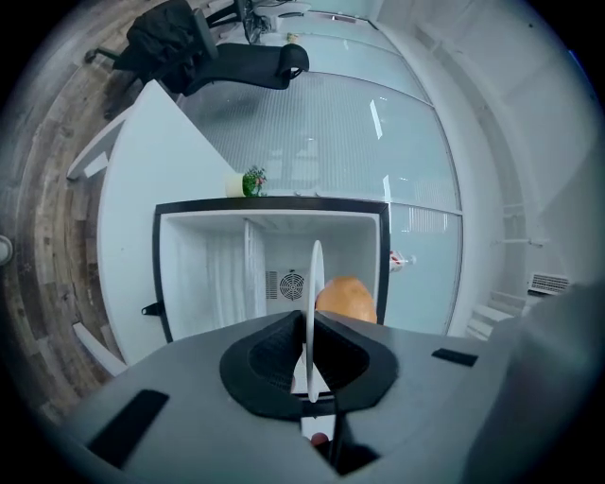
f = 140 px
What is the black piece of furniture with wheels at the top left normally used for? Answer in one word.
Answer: Sitting
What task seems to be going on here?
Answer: Picking up or placing an item in an open container
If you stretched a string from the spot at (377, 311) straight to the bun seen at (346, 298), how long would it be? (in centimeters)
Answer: They're about 16.8 centimeters apart.
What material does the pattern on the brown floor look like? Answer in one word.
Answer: Wood
